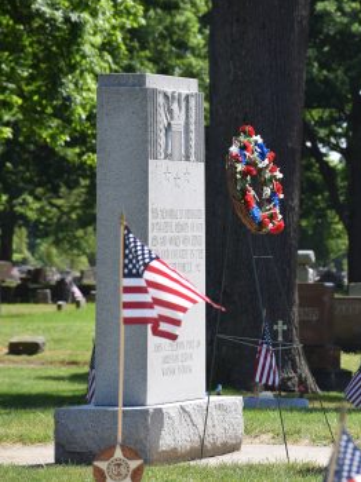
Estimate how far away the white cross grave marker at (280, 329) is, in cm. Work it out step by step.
Edge pixels: (283, 321), (276, 340)
Real span across the view: about 24.1 cm
Span in pixels = sqrt((283 - 276)^2 + (340 - 321)^2) = 20 px
Focal length: about 1430 px
Distance from the camera = focal length * real span / span in pixels = 1430 * 24.1 / 20 = 1723.2 cm
